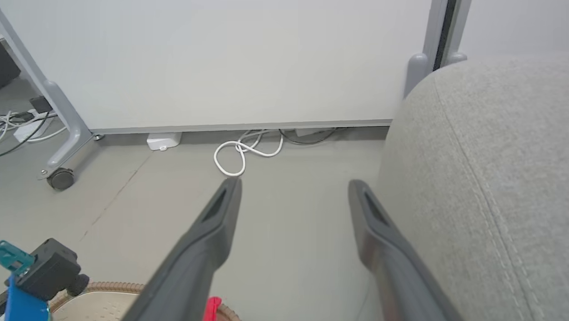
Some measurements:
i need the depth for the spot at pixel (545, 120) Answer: Its depth is about 18.5 centimetres.
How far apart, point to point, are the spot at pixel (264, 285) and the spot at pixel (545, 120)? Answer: About 46.3 centimetres apart.
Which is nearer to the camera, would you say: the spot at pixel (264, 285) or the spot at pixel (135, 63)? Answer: Pretty sure it's the spot at pixel (264, 285).
